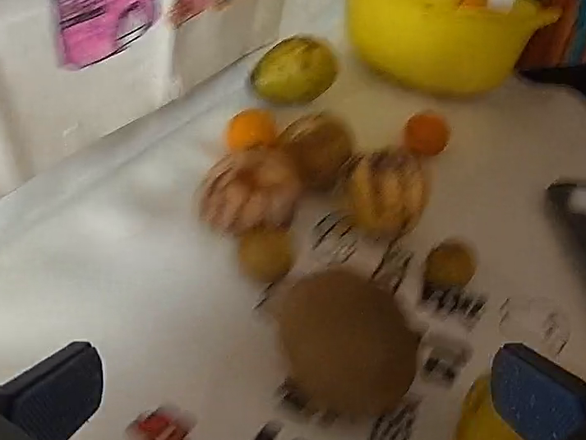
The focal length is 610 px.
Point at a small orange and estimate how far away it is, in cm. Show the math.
Position in the image: (251, 129)
Edge pixels: (225, 132), (275, 125)
Apparent span = sqrt((275 - 225)**2 + (132 - 125)**2) = 50 px
Actual span ~ 3.1 cm
Depth = focal length * actual span / apparent span = 610 * 3.1 / 50 = 37.8 cm
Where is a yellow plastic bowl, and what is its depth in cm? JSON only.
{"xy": [439, 51], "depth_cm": 50.1}
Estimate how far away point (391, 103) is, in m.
0.514
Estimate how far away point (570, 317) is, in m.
0.319
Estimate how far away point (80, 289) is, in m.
0.261
